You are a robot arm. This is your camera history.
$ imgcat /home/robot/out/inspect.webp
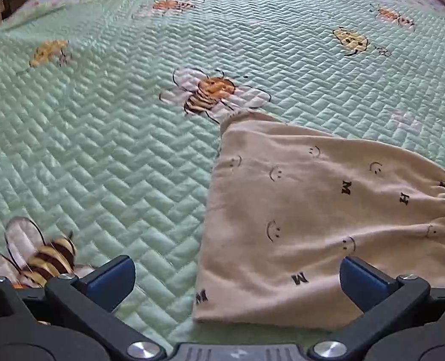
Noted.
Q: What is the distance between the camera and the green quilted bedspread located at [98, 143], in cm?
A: about 33 cm
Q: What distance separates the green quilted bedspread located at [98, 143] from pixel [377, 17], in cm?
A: about 72 cm
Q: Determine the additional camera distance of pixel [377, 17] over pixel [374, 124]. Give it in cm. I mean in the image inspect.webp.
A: about 30 cm
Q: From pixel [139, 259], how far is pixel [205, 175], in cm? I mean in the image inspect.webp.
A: about 10 cm
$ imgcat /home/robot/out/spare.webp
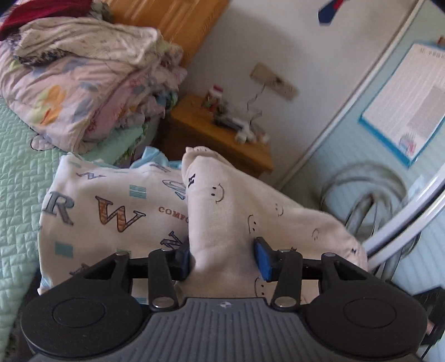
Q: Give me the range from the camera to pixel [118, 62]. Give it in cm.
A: about 36 cm
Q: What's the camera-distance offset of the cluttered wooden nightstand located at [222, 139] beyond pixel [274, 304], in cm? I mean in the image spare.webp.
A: about 63 cm
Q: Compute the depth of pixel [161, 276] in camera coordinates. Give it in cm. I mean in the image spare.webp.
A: about 8 cm
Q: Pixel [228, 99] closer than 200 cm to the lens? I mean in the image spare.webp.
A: yes
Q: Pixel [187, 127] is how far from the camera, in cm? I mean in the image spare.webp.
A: about 67 cm
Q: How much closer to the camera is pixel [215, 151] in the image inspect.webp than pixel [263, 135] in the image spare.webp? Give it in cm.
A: 56 cm
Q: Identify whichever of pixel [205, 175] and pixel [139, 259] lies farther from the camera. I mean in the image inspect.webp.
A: pixel [205, 175]
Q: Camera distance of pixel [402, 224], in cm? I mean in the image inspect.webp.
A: about 23 cm
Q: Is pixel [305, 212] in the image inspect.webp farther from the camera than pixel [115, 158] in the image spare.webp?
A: no
